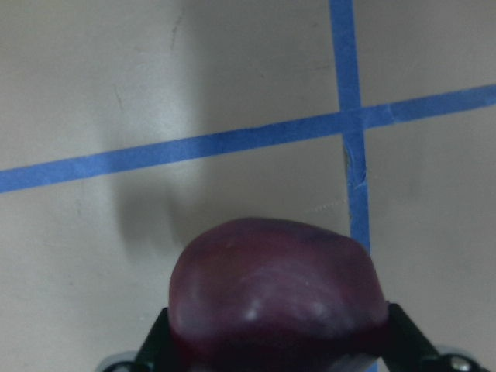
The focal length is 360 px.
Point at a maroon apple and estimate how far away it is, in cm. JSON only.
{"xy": [271, 294], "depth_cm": 13.2}
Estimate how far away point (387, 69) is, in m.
0.159
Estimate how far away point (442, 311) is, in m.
0.203
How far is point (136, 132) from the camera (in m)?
0.157
